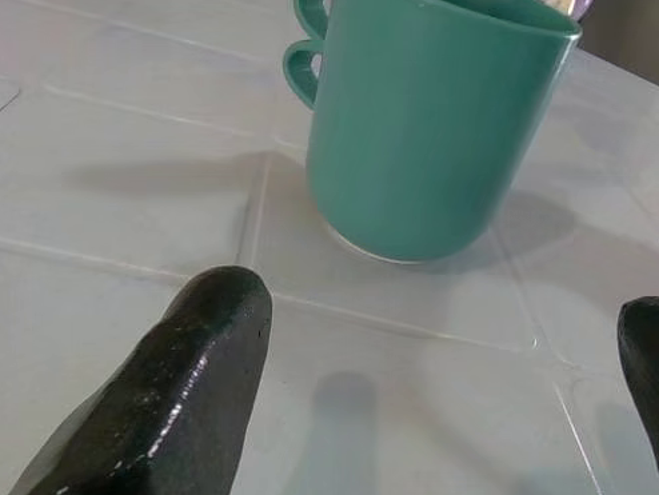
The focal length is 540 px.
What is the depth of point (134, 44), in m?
0.31
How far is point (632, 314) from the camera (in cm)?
9.8
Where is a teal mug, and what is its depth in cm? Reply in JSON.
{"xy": [423, 103], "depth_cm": 16.3}
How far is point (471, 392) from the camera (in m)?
0.17
